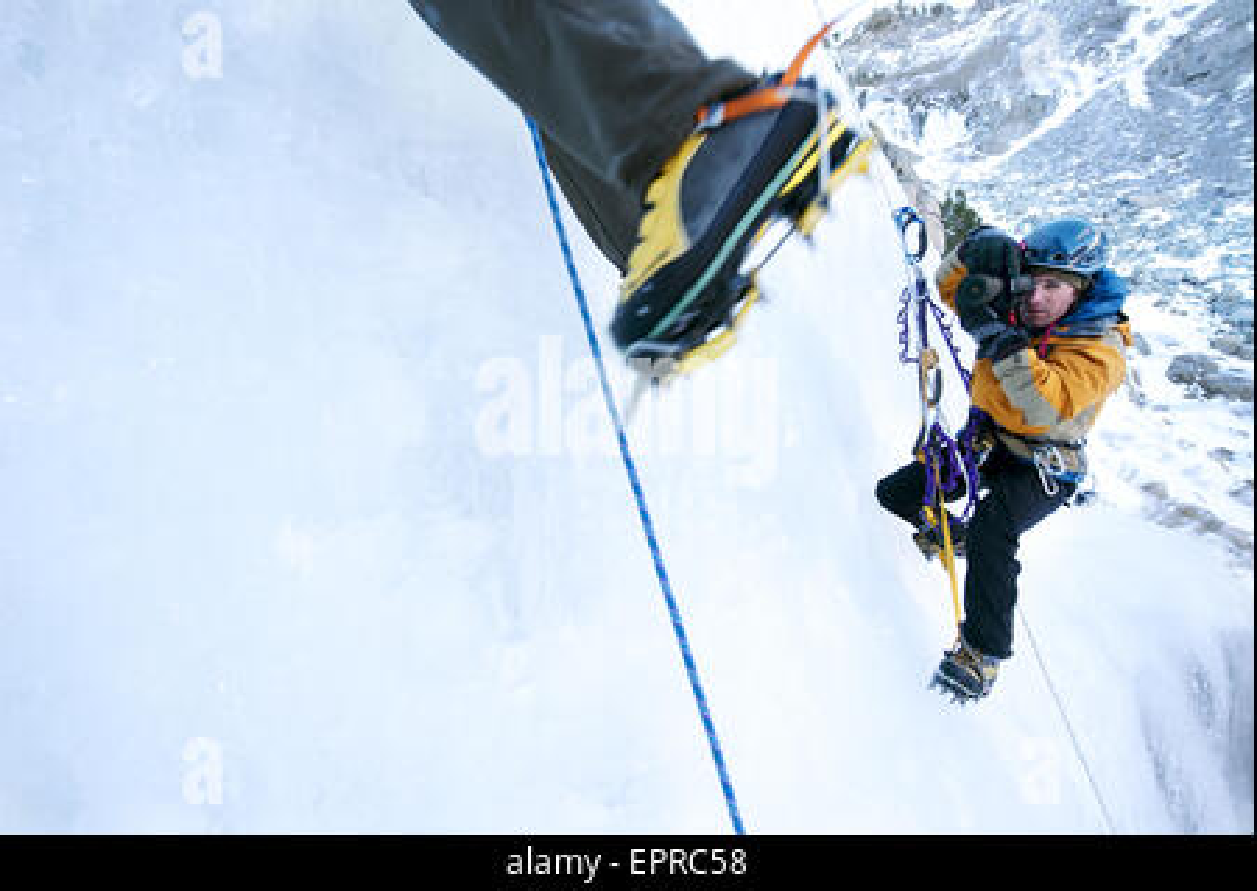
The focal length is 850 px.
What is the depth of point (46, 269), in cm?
240.2
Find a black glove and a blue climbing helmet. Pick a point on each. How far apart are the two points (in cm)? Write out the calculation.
Black glove: at (990, 317), depth ≈ 244.2 cm
Blue climbing helmet: at (1068, 247), depth ≈ 245.9 cm
Offset in the image plane ≈ 31.2 cm
Depth offset = 245.9 − 244.2 = 1.7 cm
Total distance = √(offset in the image plane² + depth offset²) = √(31.2² + 1.7²) = 31.2 cm
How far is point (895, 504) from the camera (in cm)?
307.1
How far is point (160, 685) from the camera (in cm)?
210.2
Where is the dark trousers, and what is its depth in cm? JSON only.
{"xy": [984, 540], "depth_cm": 261.9}
